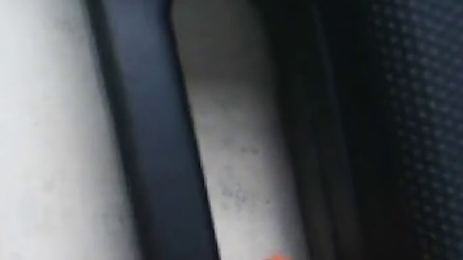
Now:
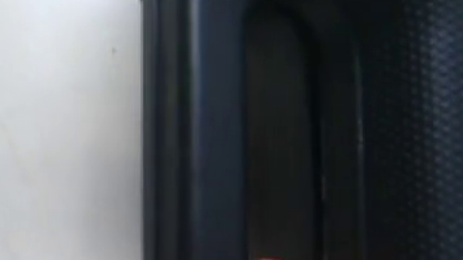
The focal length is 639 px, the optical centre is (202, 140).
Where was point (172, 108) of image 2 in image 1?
moved
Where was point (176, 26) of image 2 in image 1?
moved
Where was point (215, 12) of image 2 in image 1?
moved
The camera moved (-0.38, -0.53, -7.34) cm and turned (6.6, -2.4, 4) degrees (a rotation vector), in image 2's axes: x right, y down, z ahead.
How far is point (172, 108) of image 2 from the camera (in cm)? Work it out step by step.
Match in image 1: it moved, so can't triangulate
Estimated depth ≈ 10.8 cm
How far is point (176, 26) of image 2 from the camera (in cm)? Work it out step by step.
Match in image 1: it moved, so can't triangulate
Estimated depth ≈ 10.9 cm
